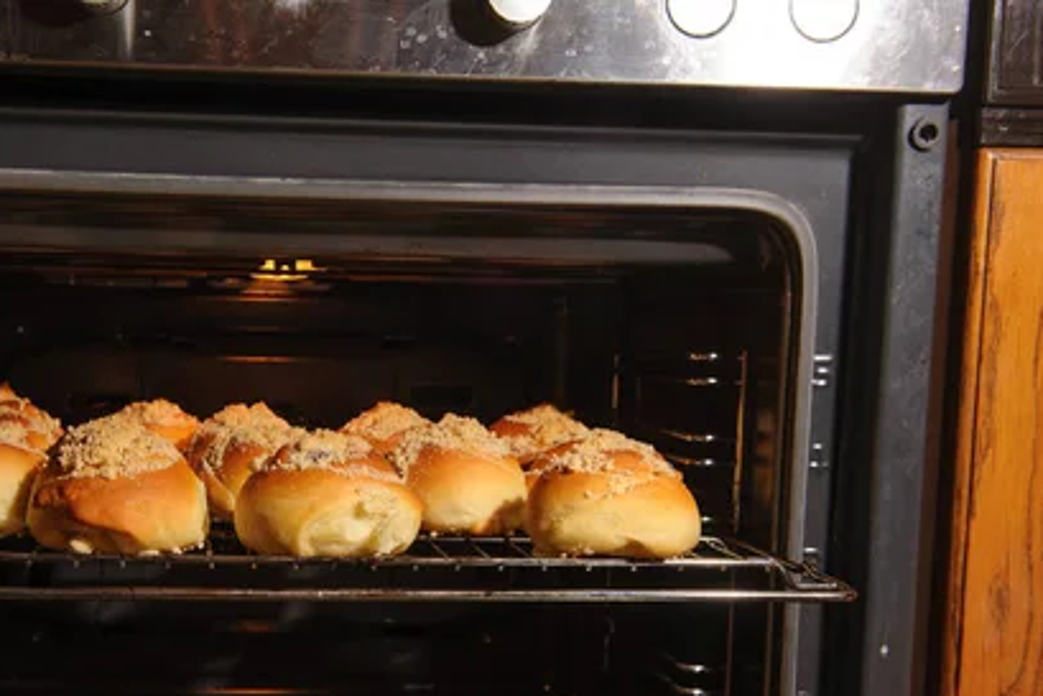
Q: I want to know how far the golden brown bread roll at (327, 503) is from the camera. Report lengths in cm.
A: around 72.0 centimeters
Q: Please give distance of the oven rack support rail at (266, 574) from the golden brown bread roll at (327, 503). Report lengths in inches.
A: around 5.1 inches
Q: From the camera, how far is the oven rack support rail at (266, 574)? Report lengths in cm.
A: around 84.1 centimeters
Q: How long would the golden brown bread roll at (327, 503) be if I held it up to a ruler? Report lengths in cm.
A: around 7.4 centimeters
